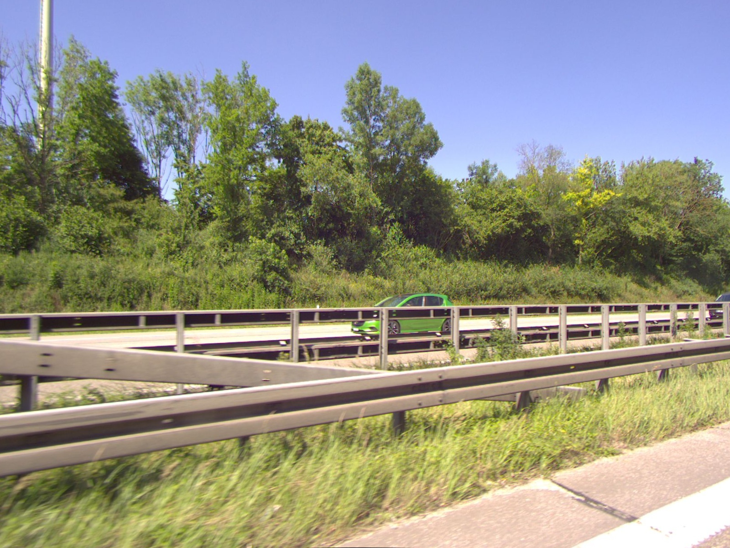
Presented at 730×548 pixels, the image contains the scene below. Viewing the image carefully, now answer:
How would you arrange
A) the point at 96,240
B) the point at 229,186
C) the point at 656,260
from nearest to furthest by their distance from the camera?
the point at 96,240
the point at 229,186
the point at 656,260

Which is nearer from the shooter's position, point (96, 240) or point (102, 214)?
point (96, 240)

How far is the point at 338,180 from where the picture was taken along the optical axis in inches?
1215

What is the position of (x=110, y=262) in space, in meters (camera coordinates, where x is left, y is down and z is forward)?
(14.00, -0.59, 24.57)

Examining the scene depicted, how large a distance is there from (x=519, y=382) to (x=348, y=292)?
1009 inches

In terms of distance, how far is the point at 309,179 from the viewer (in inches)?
1234

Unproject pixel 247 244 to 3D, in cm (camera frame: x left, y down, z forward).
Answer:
(795, -192, 3046)

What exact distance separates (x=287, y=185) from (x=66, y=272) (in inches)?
623

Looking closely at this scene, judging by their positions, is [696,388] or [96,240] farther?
[96,240]

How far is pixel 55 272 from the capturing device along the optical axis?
21.8 metres

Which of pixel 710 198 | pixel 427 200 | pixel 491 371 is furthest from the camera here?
pixel 710 198

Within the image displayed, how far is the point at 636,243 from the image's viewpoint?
5332 centimetres

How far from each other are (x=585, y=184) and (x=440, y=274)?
79.8ft

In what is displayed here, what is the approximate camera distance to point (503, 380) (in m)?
4.16

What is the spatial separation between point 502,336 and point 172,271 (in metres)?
21.9

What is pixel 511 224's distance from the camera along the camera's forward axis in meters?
41.4

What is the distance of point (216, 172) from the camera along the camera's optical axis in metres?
28.0

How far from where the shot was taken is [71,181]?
2719cm

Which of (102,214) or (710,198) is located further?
(710,198)

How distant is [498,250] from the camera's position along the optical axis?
43.6 m

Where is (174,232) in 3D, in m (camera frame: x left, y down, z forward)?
(11.95, -2.49, 27.98)

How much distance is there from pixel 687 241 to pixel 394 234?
44642 millimetres

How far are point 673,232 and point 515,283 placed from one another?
116 feet
